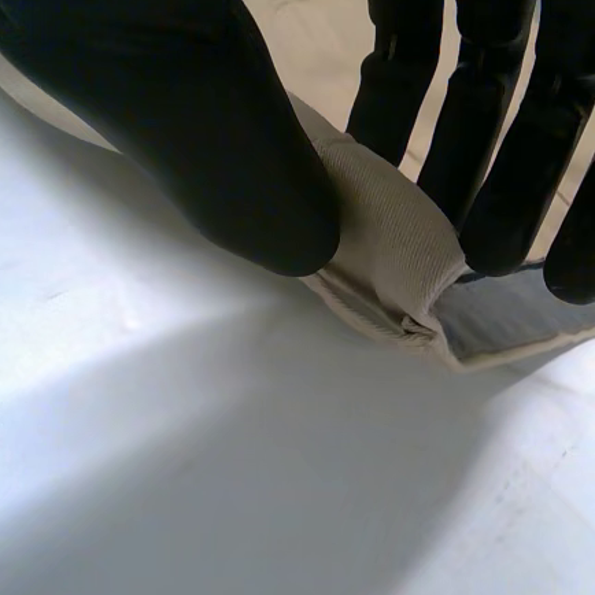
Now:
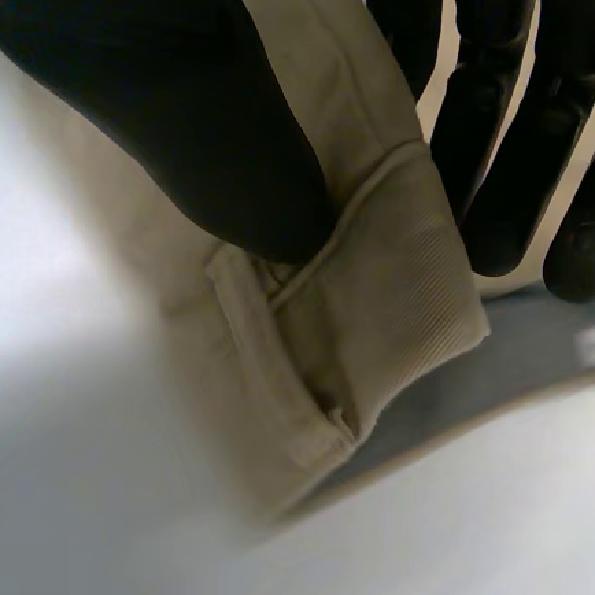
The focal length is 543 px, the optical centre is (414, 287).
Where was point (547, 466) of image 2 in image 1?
out of view
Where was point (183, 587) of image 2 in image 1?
out of view
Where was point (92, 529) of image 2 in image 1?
out of view
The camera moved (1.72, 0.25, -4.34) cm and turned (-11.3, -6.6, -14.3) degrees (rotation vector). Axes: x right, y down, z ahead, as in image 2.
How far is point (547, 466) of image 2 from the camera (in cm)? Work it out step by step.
In image 1: out of view, so can't triangulate
Depth by eye: about 21.2 cm
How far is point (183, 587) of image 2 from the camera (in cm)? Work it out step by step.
In image 1: out of view, so can't triangulate
Depth by eye: about 13.0 cm
